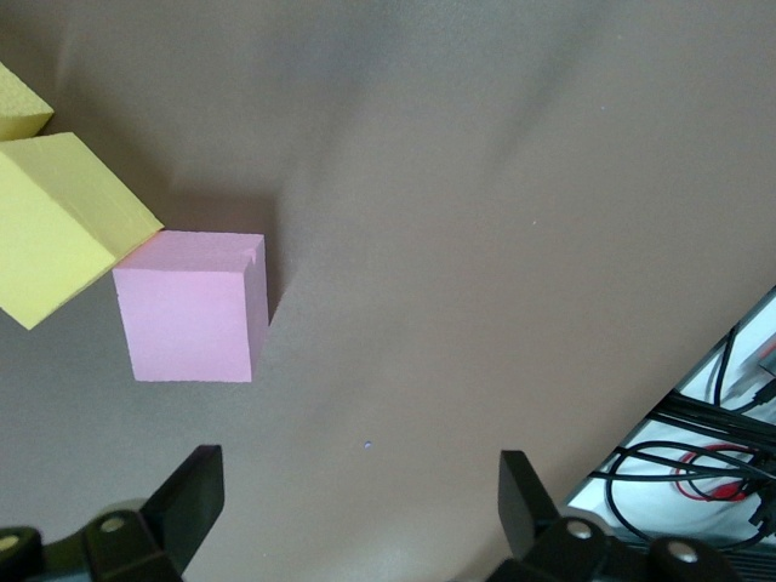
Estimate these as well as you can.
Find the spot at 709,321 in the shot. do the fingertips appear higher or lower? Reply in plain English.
The fingertips are lower in the shot.
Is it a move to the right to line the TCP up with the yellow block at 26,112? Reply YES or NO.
NO
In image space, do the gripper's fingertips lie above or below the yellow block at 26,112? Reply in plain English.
The gripper's fingertips appear below the yellow block at 26,112 in the picture.
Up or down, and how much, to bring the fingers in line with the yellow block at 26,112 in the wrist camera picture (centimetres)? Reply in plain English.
Looks like 14.3 centimeters up.
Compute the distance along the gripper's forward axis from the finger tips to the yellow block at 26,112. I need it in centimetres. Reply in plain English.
6.6 centimeters forward.
